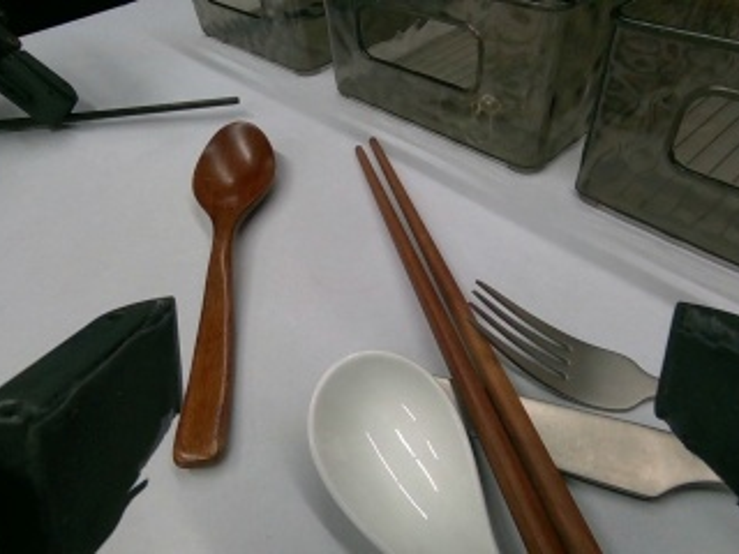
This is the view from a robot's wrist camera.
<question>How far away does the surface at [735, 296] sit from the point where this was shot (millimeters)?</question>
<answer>I'd say 179 mm.</answer>
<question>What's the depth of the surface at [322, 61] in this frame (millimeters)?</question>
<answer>341 mm from the camera.</answer>
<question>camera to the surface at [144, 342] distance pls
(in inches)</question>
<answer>I'd say 3.0 in.</answer>
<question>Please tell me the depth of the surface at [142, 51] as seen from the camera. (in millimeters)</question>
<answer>It's roughly 412 mm from the lens.</answer>
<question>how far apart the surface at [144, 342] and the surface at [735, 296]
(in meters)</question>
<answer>That's roughly 0.194 m.</answer>
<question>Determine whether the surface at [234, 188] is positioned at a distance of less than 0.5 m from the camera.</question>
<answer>yes</answer>
